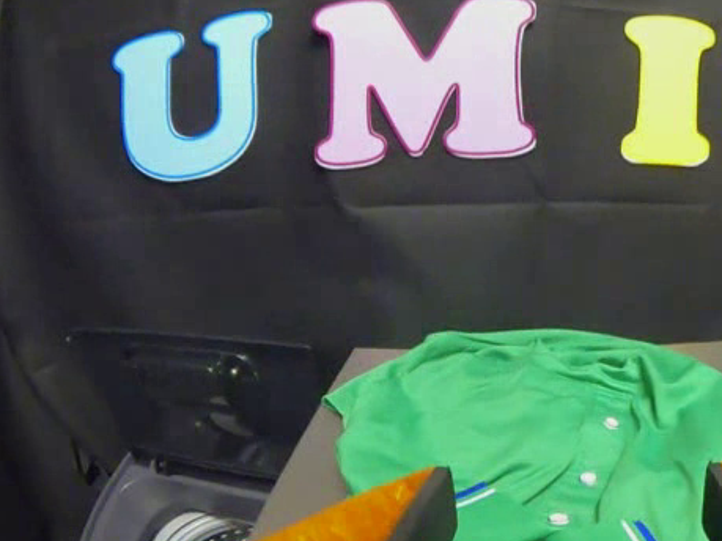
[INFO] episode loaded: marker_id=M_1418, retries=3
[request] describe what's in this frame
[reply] A green buttoned garment lies on a grey table in front of a black cloth with big pastel letters U, M and I, with an orange and black gripper finger at the bottom and a dark grey bin at the lower left.
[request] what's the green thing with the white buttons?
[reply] It's a green shirt.
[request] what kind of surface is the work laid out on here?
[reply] It's a flat grey tabletop in front of a black cloth backdrop.
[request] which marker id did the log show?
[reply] M_1418
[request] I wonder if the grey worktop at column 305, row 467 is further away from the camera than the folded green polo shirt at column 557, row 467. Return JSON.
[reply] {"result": true}
